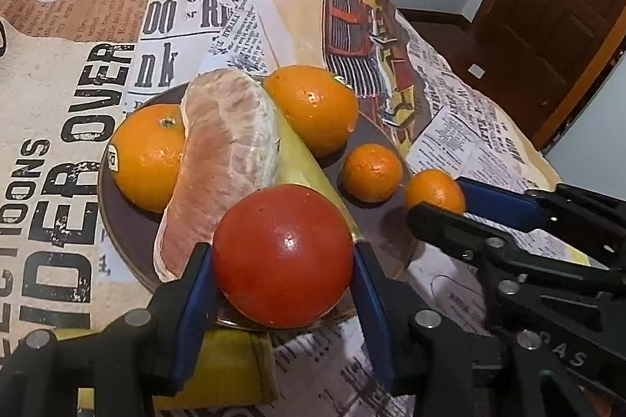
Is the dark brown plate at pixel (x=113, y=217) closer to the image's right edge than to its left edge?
no

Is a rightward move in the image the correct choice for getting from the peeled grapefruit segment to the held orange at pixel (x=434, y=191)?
yes

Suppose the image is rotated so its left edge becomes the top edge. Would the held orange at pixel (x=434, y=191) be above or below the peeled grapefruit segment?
below

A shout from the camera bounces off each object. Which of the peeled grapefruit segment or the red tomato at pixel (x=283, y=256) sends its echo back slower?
the peeled grapefruit segment

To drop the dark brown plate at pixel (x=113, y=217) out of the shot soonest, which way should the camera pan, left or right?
right

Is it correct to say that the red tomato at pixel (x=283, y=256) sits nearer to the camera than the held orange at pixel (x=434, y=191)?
yes

